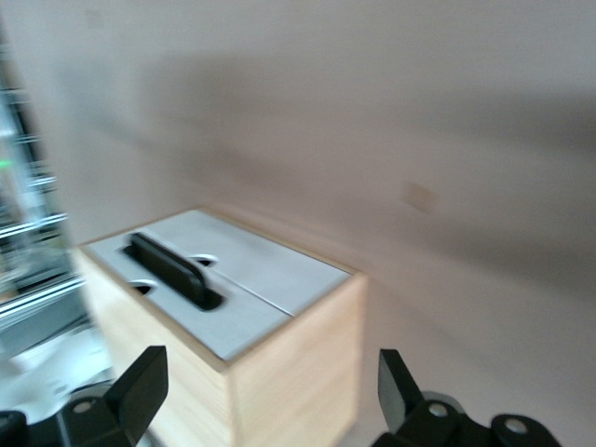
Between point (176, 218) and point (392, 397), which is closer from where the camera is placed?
point (392, 397)

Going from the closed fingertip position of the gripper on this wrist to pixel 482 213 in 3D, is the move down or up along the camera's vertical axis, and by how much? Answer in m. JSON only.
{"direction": "up", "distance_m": 0.069}

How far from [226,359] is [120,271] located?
0.693 feet

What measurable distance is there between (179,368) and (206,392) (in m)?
0.043

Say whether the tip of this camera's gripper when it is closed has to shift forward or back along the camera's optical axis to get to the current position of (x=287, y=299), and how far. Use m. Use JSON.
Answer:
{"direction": "forward", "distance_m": 0.206}

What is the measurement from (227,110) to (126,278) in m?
0.260

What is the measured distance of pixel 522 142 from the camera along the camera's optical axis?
0.269m

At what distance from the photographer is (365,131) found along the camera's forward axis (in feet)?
1.181

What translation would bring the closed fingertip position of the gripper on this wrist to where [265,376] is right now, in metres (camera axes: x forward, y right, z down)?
(0.159, -0.020, 0.077)

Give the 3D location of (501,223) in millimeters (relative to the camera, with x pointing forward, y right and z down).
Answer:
(299, 168, -2)

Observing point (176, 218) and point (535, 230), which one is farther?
point (176, 218)

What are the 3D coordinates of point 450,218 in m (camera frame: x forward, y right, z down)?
(0.329, 0.137, -0.006)

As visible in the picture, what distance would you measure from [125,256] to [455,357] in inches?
16.11

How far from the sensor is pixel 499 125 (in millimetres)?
277

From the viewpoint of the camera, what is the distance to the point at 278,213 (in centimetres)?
49.7

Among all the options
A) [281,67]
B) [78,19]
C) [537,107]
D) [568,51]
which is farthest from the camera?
[78,19]

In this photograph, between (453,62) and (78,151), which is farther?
(78,151)

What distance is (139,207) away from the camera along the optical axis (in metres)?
0.847

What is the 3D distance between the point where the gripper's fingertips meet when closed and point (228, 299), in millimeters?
216

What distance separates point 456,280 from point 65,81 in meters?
1.038

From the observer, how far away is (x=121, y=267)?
43.7 cm

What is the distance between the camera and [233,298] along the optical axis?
0.372 meters

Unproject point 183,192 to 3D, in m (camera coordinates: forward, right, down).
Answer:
(0.672, -0.217, -0.061)

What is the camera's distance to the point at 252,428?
1.093 ft

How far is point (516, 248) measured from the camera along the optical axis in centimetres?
29.7

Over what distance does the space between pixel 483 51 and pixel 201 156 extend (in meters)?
0.441

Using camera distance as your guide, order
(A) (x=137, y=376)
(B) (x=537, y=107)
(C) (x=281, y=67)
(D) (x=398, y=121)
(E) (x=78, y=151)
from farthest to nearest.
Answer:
(E) (x=78, y=151), (C) (x=281, y=67), (D) (x=398, y=121), (B) (x=537, y=107), (A) (x=137, y=376)
